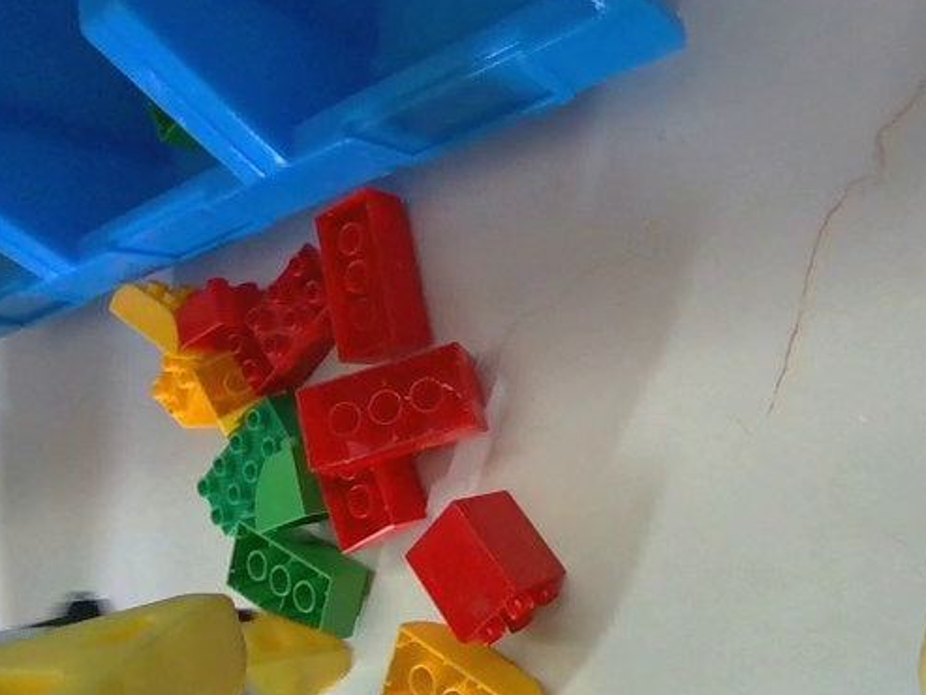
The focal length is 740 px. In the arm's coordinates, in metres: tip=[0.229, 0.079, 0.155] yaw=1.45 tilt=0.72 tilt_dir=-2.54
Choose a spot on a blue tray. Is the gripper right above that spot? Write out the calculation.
Blue tray: pixel (417, 106)
Going straight down, the gripper lands at: (826, 503)
Offset right in the image ≈ -0.115 m
Offset up in the image ≈ 0.125 m
Image right, in the arm's axes = (cos(yaw), sin(yaw)) = (cos(1.45), sin(1.45)) = (0.121, 0.993)
Image up, in the arm's axes = (-sin(yaw), cos(yaw)) = (-0.993, 0.121)
Move = offset right × image right + offset up × image up = -0.115 × (0.121, 0.993) + 0.125 × (-0.993, 0.121) = (-0.138, -0.099) m
Goal = tip + move = (0.229, 0.079) + (-0.138, -0.099) = (0.091, -0.020) m
Distance to move = √((-0.138)² + (-0.099)²) = 0.170 m
Lined up (within 0.02 m)? 0.170 ≥ 0.02, so no
